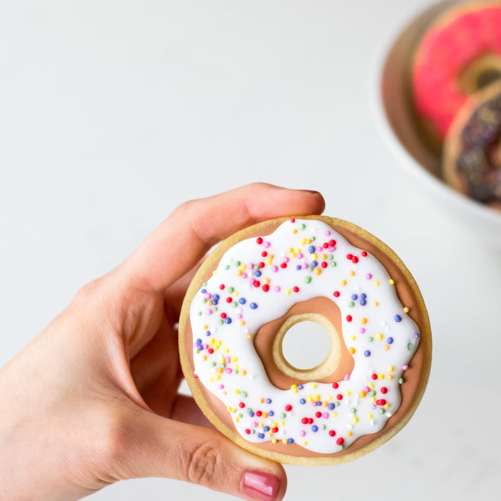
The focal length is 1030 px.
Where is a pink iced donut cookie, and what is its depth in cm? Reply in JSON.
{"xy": [478, 56], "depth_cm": 47.4}
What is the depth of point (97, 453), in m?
0.330
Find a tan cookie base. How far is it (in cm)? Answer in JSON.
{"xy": [328, 371], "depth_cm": 34.3}
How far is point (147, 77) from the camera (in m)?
0.519
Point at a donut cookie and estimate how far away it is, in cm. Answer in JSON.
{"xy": [292, 296], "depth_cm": 33.3}
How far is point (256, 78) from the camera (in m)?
0.513
